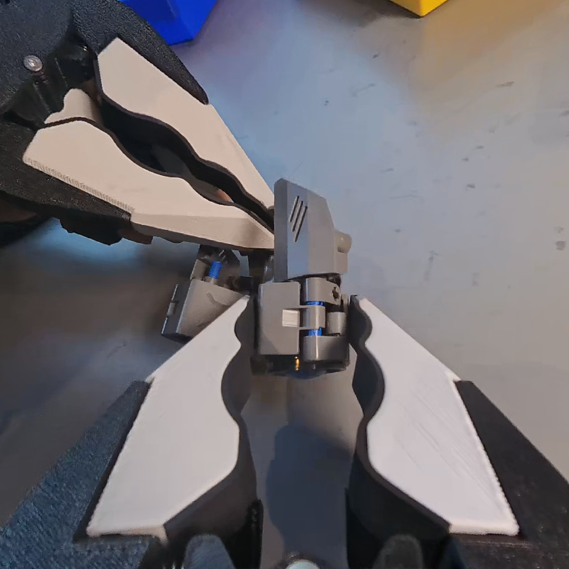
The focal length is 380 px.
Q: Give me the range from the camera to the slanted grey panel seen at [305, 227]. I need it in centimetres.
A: 13.1
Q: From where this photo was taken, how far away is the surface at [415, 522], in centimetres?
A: 5.8
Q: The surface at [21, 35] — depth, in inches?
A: 6.3
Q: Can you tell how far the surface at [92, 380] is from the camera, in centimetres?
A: 22.5
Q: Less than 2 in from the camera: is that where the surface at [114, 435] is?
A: no
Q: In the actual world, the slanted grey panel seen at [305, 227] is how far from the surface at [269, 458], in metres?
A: 0.102
